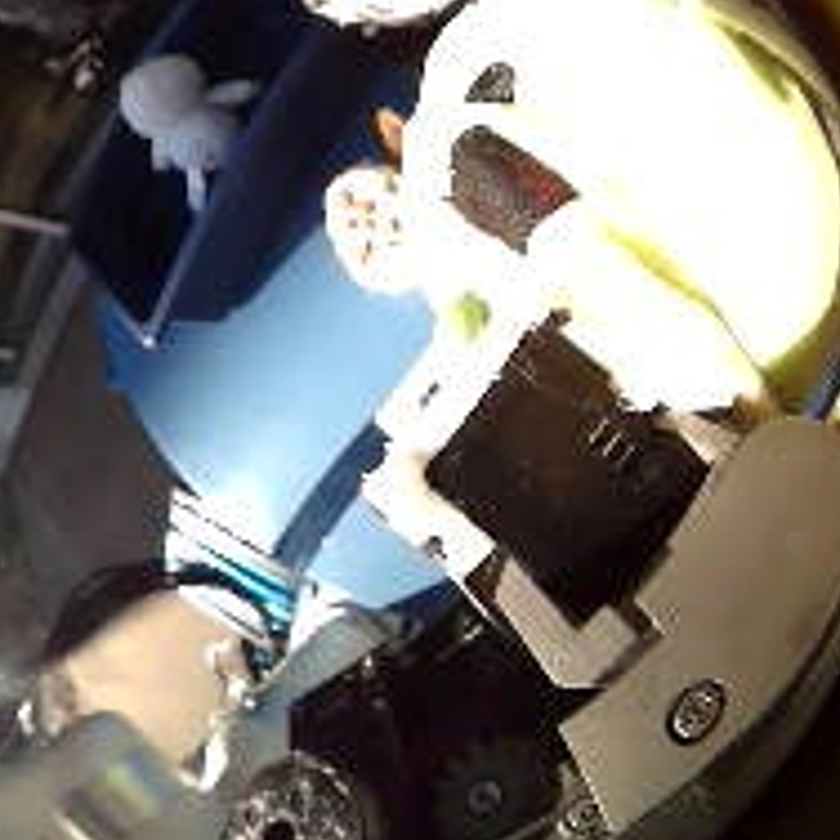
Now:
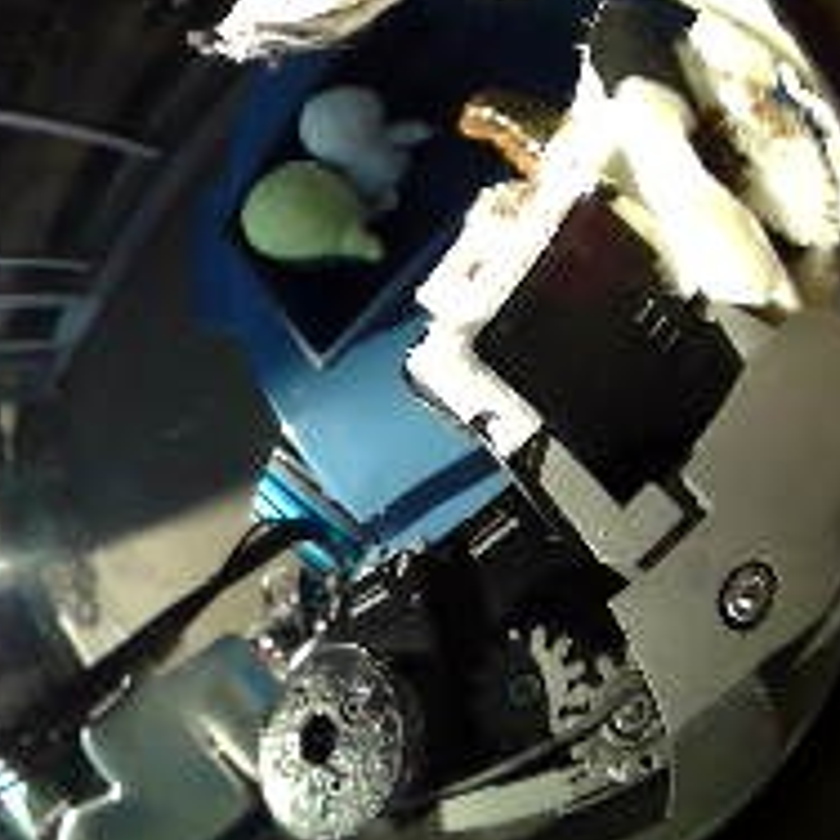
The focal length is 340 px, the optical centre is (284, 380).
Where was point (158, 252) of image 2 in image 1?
[81, 332]
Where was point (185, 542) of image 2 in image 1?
[152, 637]
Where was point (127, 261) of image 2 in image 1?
[52, 346]
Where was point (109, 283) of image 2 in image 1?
[35, 373]
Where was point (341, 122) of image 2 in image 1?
[150, 94]
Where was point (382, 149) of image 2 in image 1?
[201, 117]
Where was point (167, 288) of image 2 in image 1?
[92, 367]
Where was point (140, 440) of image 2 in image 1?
[87, 533]
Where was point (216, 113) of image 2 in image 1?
hidden
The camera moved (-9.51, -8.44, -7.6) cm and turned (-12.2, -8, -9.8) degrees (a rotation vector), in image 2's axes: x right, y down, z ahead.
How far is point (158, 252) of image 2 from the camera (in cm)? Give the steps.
Same point in image 1: (81, 332)
Lens distortion: too large to triangulate
Depth by eye ≈ 207.0 cm
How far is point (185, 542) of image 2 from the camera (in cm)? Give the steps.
Same point in image 1: (152, 637)
Lens distortion: too large to triangulate
Depth by eye ≈ 223.9 cm
